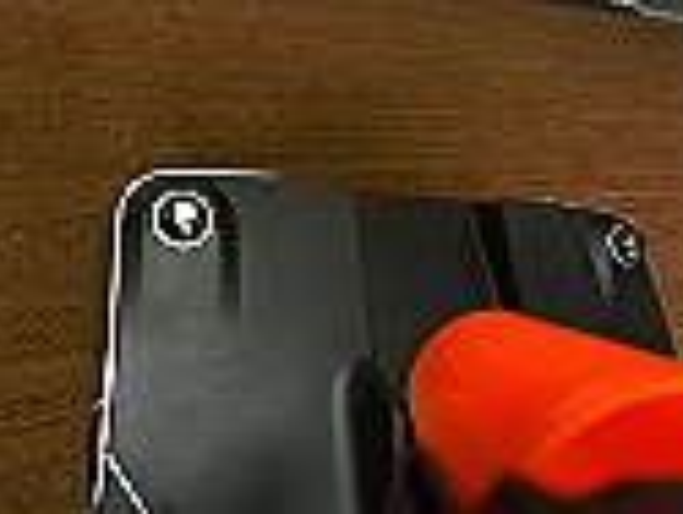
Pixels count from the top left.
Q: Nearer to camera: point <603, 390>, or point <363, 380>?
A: point <603, 390>
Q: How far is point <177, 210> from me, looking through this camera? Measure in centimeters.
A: 45.4
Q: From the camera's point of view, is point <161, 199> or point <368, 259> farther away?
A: point <368, 259>
